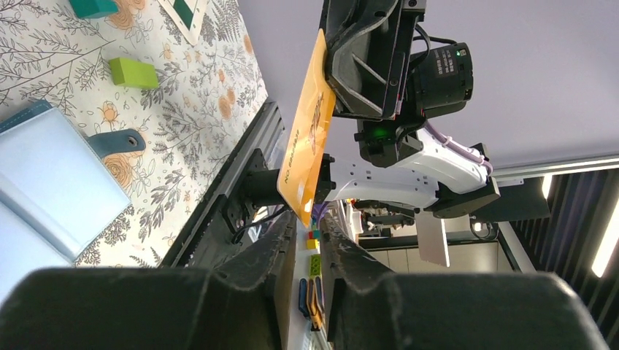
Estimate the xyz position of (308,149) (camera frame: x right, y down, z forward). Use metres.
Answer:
(-0.001, -0.013, 0.145)

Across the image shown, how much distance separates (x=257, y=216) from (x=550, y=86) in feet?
2.269

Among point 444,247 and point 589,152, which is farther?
point 444,247

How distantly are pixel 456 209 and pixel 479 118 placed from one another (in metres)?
0.324

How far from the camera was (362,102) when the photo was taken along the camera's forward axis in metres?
0.201

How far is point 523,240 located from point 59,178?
16.444ft

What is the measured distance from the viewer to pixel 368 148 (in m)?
0.364

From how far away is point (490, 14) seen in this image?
0.622 m

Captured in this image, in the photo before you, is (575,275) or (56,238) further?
(575,275)

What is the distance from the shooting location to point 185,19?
44.3 cm

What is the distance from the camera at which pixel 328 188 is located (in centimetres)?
49.6

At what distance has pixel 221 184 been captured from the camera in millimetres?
480

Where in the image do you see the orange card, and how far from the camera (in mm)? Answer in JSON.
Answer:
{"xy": [306, 146], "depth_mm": 145}

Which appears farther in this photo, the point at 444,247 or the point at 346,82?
the point at 444,247

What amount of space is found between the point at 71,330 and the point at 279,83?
77.0 cm

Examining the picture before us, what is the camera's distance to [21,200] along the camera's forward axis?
203 mm

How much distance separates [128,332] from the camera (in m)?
0.030

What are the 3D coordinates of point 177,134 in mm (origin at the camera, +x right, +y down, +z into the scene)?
(-168, -55, 393)
